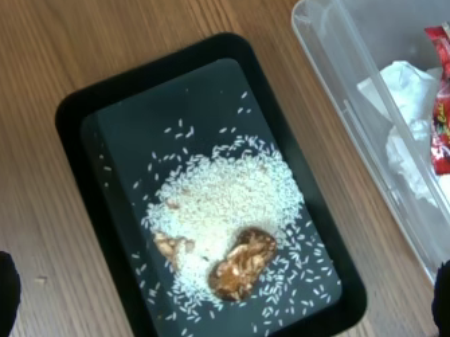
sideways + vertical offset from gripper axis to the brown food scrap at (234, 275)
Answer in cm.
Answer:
0.5 cm to the right, then 21.4 cm down.
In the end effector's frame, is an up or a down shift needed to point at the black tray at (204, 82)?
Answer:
Down.
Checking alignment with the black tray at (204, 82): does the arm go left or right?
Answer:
Left.
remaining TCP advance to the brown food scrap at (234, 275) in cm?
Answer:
21.2 cm.
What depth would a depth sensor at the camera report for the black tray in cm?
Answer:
42.4 cm.
